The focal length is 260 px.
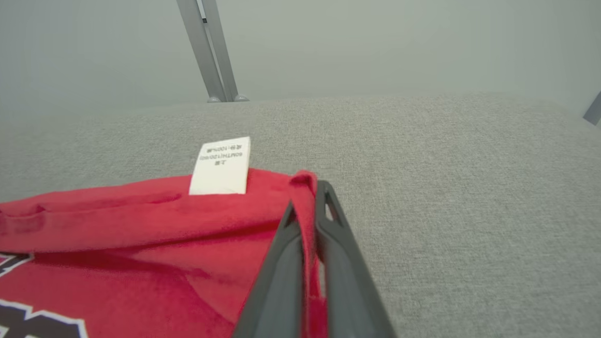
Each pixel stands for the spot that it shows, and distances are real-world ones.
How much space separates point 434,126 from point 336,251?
247mm

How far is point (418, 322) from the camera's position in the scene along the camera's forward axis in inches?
5.14

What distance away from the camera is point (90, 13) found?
536mm

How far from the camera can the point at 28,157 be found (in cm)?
26.7

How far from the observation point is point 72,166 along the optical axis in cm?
24.5

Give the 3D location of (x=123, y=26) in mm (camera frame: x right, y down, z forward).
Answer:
(-391, -316, 553)

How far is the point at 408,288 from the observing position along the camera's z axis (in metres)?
0.143

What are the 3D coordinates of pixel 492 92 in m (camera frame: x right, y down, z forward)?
(0.264, -0.105, 0.342)

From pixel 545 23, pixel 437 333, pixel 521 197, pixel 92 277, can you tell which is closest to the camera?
pixel 437 333

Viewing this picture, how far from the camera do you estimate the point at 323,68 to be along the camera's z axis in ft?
1.969

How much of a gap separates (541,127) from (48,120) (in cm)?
60.7

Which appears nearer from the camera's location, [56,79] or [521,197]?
[521,197]

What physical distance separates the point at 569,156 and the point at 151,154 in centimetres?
39.6

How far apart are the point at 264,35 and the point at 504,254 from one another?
22.46 inches

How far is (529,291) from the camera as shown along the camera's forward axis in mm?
138

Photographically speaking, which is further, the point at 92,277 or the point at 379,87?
the point at 379,87

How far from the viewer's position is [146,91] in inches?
25.72

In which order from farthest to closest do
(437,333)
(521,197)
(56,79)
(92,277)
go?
(56,79), (521,197), (92,277), (437,333)

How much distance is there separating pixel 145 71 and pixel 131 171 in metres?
0.507

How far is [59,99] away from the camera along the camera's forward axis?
0.671 meters

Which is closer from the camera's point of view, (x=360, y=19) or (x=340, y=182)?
(x=340, y=182)

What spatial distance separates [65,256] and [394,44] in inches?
24.85

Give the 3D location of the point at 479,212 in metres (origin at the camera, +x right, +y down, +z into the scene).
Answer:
(0.127, 0.031, 0.179)
